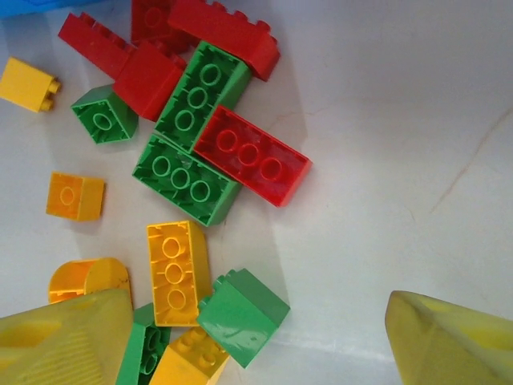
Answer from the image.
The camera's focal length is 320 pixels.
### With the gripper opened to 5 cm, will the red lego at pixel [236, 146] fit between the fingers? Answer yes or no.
Yes

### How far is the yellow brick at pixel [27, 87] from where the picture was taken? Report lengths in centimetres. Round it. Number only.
24

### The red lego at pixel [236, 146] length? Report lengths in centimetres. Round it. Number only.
6

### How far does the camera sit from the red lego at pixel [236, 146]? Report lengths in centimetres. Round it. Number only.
18

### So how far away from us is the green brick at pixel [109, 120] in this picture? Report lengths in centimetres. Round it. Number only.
22

